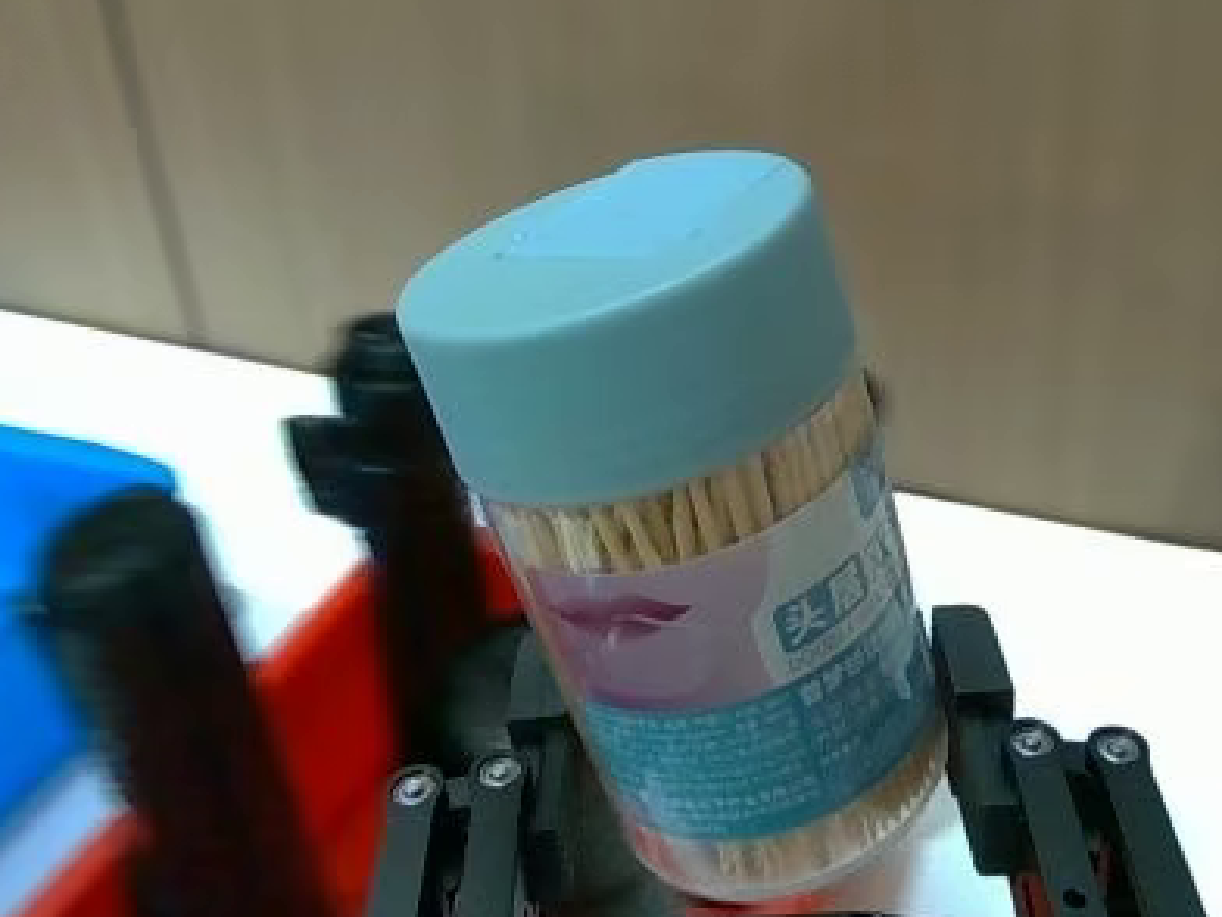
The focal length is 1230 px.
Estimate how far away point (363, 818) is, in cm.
40.0
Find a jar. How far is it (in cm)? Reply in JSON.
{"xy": [634, 354], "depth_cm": 11.0}
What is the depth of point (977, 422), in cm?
53.1
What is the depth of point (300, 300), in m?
0.651
